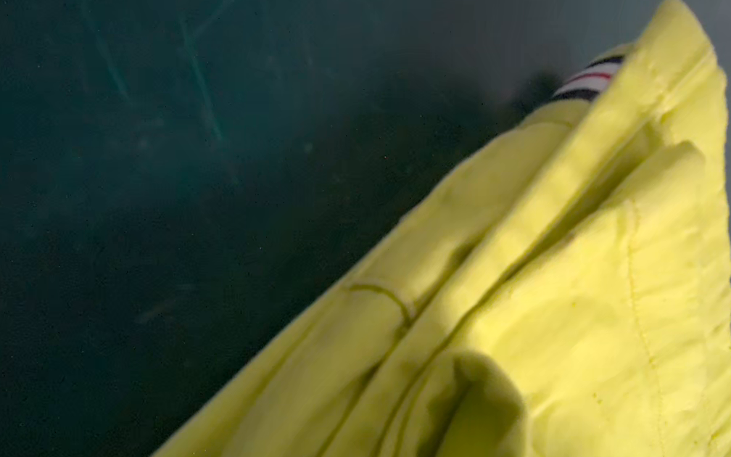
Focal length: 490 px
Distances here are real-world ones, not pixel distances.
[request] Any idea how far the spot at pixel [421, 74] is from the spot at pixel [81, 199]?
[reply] Around 0.070 m
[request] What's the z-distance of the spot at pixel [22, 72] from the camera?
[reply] Around 0.072 m
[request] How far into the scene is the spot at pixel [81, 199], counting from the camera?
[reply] Around 0.077 m
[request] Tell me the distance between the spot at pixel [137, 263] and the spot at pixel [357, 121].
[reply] Around 0.048 m
